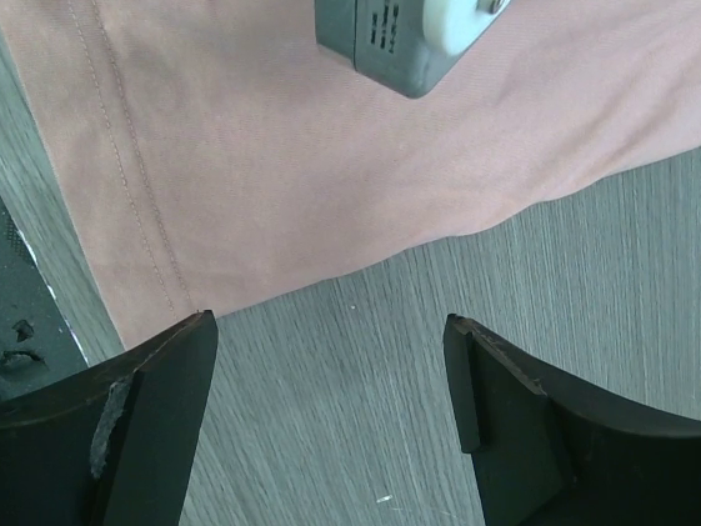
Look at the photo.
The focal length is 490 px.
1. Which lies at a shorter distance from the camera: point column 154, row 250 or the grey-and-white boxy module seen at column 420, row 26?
the grey-and-white boxy module seen at column 420, row 26
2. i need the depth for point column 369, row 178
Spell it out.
one hundred ninety-seven millimetres
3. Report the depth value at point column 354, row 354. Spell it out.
two hundred twenty-four millimetres
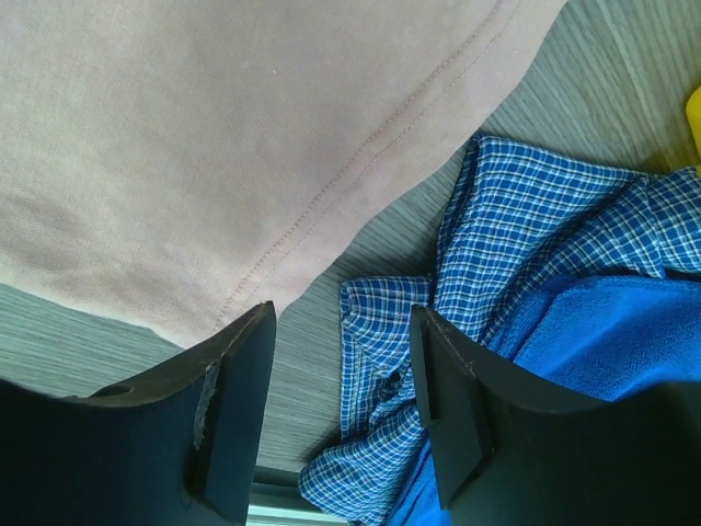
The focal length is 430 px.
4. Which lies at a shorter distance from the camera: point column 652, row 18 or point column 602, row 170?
point column 652, row 18
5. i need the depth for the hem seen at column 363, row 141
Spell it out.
one hundred fifty-seven millimetres
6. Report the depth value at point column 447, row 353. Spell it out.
one hundred millimetres
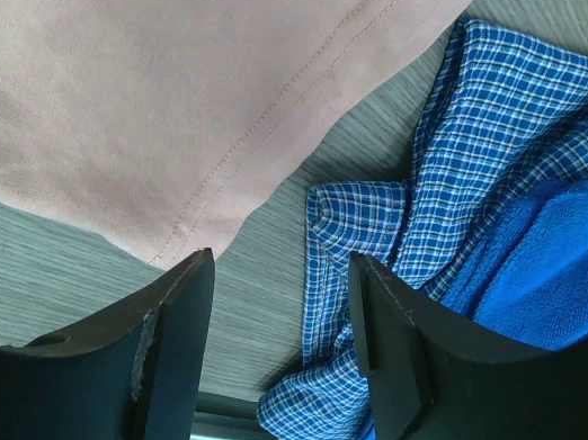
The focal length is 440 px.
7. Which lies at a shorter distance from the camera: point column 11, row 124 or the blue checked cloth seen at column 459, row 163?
point column 11, row 124
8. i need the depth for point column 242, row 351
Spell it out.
two hundred forty-five millimetres
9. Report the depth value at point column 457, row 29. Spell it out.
one hundred fifty-eight millimetres
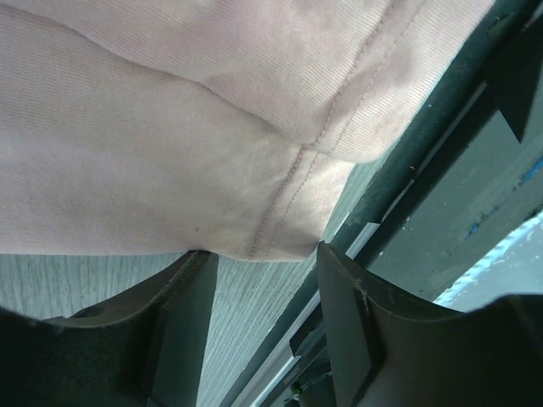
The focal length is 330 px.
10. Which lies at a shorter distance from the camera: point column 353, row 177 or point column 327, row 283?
point column 327, row 283
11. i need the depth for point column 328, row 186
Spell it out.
one hundred thirty-three millimetres
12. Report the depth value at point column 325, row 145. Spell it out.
one hundred four millimetres
